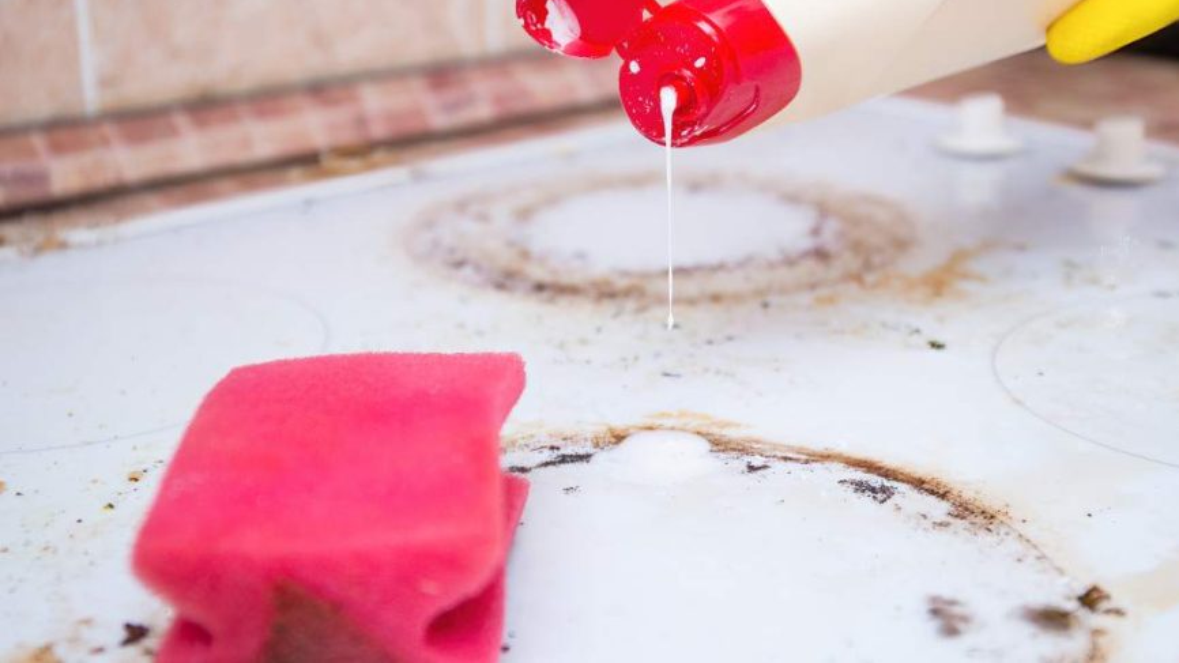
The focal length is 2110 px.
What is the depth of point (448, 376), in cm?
56.1
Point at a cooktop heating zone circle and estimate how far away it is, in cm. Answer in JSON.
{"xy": [633, 238], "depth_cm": 80.8}
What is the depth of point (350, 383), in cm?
55.7
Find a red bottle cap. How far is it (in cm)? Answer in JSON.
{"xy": [665, 44], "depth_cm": 61.4}
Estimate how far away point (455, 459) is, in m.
0.524
